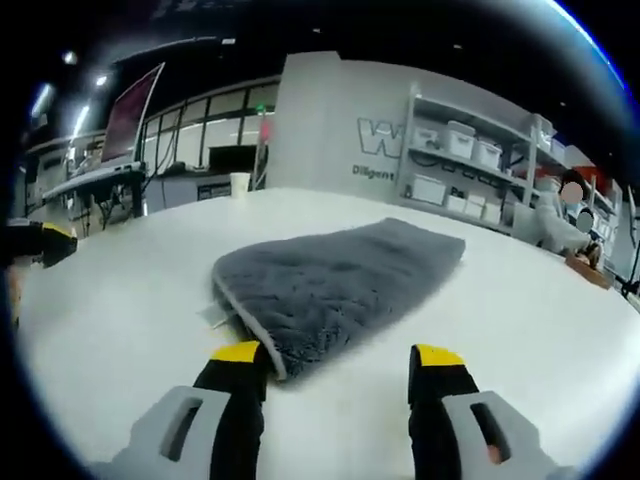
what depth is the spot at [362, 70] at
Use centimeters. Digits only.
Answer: 201.7
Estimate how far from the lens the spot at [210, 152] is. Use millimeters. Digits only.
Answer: 2929
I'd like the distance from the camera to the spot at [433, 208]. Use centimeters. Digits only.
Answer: 202.6
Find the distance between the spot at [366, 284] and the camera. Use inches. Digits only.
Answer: 7.3
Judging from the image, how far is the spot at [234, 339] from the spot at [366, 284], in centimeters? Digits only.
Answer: 12.0
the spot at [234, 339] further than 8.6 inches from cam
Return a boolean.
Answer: false
